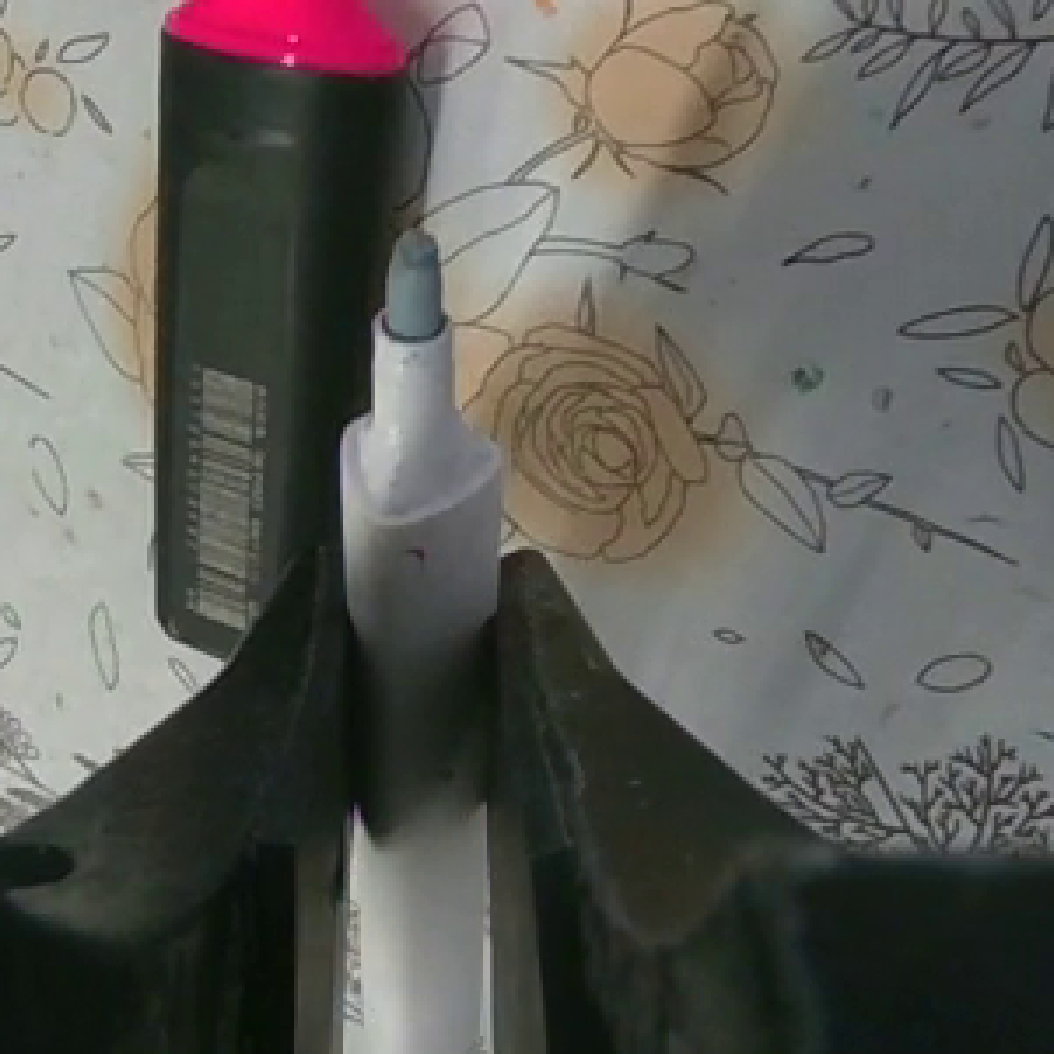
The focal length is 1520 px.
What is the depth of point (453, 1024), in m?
0.16
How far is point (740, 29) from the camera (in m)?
0.14
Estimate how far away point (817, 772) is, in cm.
16.3
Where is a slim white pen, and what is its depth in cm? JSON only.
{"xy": [421, 463], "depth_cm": 11.3}
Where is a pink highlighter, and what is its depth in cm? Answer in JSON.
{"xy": [278, 47], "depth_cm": 15.0}
